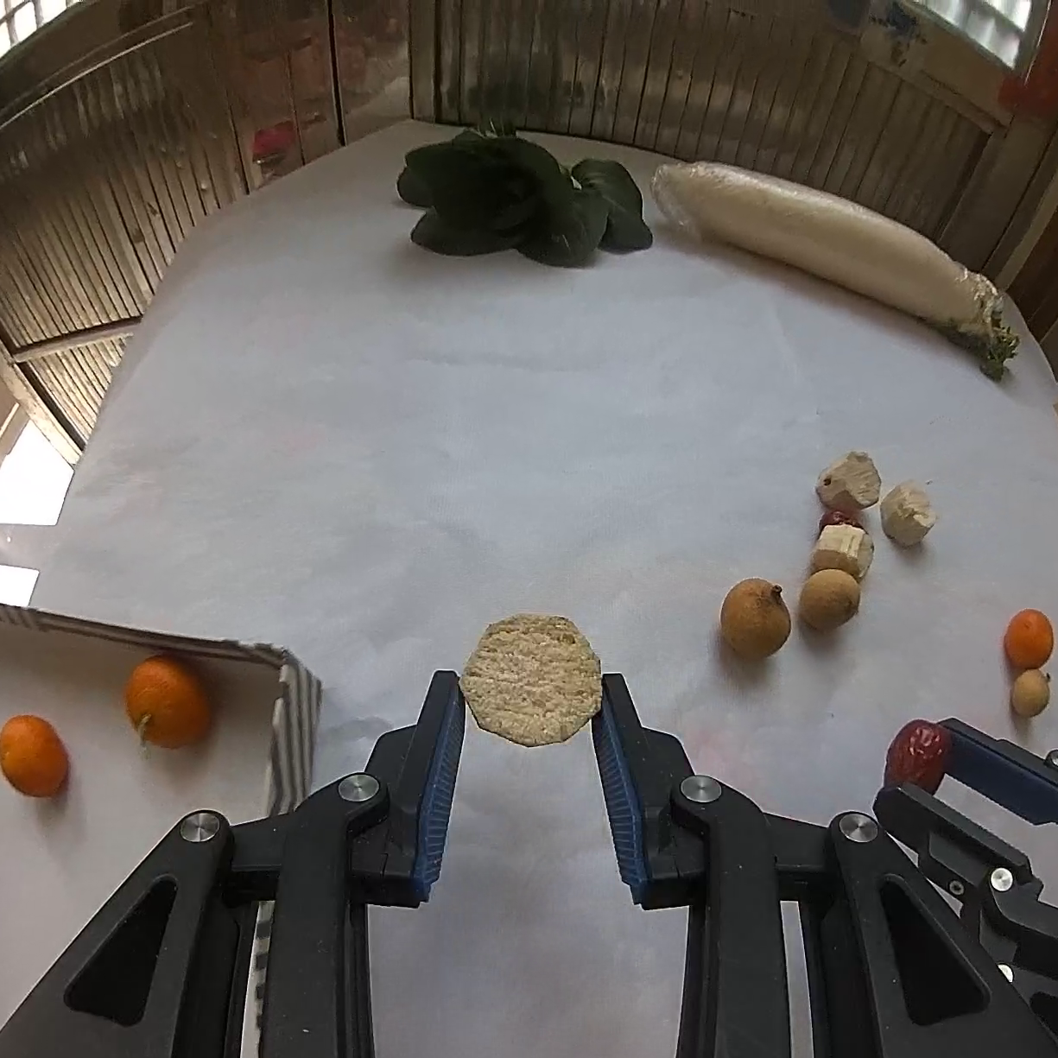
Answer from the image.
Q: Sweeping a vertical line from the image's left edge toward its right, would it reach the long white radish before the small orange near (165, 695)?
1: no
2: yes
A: 1: no
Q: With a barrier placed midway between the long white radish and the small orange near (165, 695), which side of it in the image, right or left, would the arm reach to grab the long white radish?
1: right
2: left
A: 1: right
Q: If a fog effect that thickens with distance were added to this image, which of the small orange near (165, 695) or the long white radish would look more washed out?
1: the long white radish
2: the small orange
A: 1: the long white radish
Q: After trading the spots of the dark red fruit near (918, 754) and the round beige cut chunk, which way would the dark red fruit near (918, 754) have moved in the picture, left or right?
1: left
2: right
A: 1: left
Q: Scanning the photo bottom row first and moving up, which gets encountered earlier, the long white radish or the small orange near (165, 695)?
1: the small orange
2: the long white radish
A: 1: the small orange
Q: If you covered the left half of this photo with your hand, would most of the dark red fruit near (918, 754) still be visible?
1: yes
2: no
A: 1: yes
